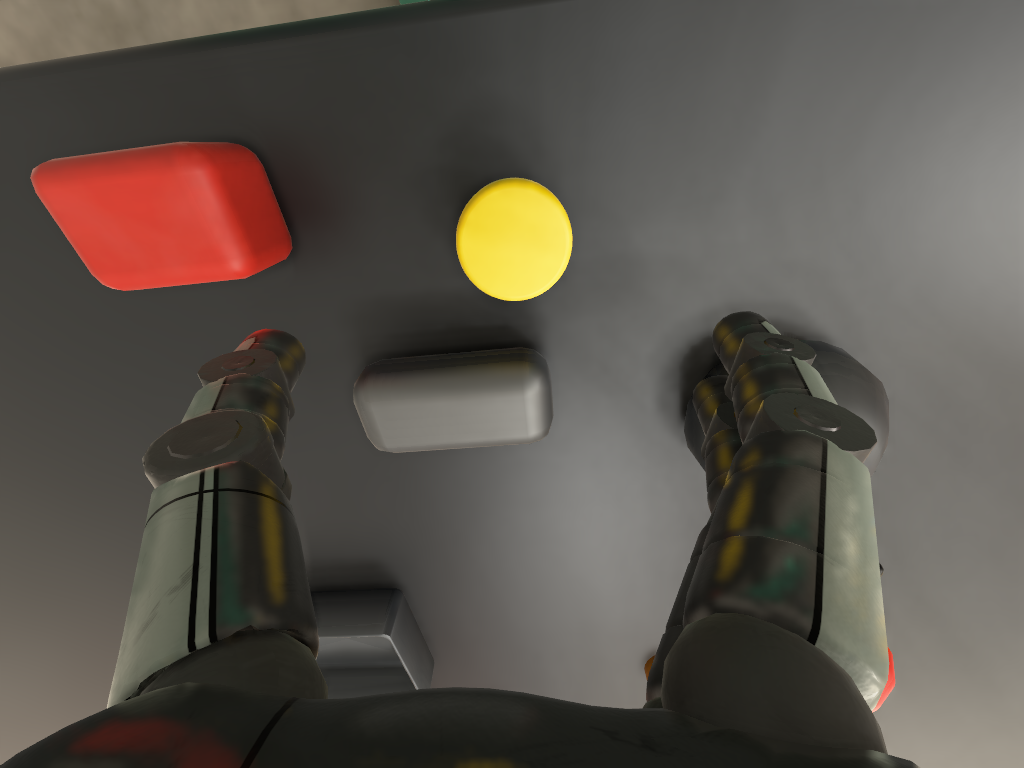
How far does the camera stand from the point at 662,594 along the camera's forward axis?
41.9 cm

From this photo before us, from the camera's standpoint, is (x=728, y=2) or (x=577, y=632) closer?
(x=728, y=2)

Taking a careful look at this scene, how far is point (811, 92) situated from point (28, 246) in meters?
0.45

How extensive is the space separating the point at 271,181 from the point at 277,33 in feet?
0.22

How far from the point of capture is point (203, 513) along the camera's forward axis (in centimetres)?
6.0

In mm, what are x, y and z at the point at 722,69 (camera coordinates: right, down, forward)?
(101, -150, 183)

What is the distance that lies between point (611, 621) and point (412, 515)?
0.910ft

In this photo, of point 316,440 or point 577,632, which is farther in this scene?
point 577,632

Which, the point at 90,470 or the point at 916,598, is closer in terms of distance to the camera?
the point at 90,470

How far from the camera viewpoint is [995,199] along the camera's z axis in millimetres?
210

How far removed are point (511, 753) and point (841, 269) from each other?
30.0 centimetres

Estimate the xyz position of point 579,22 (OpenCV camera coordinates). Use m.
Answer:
(0.031, -0.165, 0.176)

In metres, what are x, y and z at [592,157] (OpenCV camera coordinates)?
(0.043, -0.120, 0.204)

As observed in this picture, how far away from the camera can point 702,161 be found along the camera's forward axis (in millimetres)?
204

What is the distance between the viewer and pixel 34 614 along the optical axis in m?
0.47

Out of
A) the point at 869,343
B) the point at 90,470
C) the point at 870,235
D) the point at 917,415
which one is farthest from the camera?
the point at 90,470

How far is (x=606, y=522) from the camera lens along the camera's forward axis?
35.8 cm

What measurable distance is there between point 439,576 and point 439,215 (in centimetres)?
35.8

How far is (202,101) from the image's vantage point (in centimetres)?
19.4

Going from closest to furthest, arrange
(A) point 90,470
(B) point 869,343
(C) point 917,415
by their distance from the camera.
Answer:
(B) point 869,343
(C) point 917,415
(A) point 90,470

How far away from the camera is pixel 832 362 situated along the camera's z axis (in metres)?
0.23

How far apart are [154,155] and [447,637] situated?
0.53m

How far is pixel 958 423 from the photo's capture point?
0.952 feet
